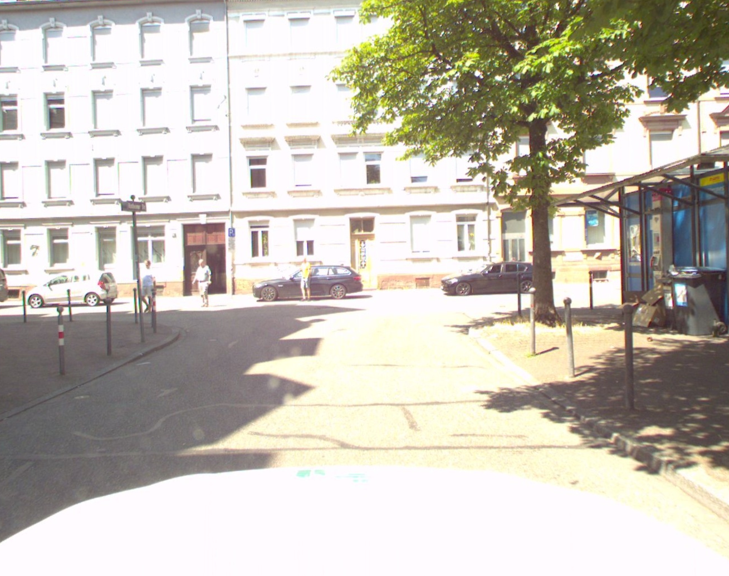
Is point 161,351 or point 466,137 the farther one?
point 466,137

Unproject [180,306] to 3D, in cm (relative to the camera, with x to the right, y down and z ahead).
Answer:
(-765, 76, 2188)

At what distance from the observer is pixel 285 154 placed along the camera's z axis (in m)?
27.6

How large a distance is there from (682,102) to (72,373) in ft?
29.4

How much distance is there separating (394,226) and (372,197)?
1849 mm

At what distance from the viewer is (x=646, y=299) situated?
10292mm

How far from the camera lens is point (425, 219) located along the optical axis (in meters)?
28.1

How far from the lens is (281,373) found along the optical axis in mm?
7592

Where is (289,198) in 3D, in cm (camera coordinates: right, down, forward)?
(-398, -460, 2769)

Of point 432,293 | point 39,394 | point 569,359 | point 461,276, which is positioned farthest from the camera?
point 432,293

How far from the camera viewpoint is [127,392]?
6.80 m

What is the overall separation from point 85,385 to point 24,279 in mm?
24743

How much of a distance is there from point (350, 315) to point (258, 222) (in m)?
14.3

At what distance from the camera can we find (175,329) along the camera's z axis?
13226 millimetres

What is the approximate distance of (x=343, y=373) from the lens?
7610 mm

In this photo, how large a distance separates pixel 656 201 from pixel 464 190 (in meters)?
17.6

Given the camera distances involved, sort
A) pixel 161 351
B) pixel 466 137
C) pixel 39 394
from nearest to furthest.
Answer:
pixel 39 394 → pixel 161 351 → pixel 466 137

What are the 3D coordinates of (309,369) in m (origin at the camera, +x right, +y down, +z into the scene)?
(-0.83, 1.17, 7.94)

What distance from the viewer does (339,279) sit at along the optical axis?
2315 cm

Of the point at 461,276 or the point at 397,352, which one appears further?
the point at 461,276

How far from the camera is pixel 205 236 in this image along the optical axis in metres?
27.8

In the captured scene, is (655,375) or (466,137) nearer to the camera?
(655,375)

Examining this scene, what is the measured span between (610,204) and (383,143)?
610 cm
